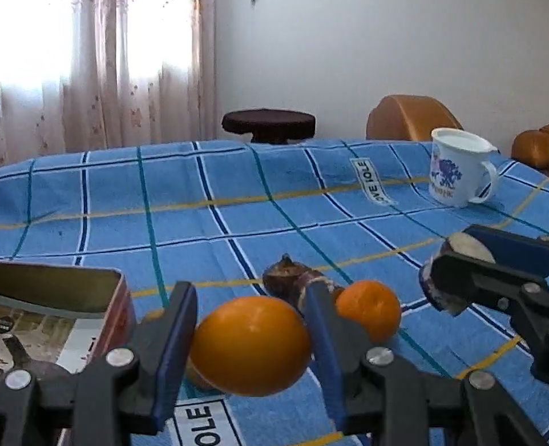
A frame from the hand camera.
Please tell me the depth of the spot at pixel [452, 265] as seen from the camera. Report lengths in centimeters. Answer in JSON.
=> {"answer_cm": 13.7}
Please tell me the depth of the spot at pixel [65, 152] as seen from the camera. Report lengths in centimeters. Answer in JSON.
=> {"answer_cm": 117.7}
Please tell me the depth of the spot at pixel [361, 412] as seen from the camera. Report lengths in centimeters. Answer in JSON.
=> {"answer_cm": 6.8}
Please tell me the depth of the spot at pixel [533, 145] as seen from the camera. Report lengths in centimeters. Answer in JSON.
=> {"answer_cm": 203.2}
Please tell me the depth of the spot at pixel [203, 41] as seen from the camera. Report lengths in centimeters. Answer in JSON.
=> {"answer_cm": 214.7}
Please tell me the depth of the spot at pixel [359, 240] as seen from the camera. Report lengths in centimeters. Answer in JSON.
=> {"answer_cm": 36.6}
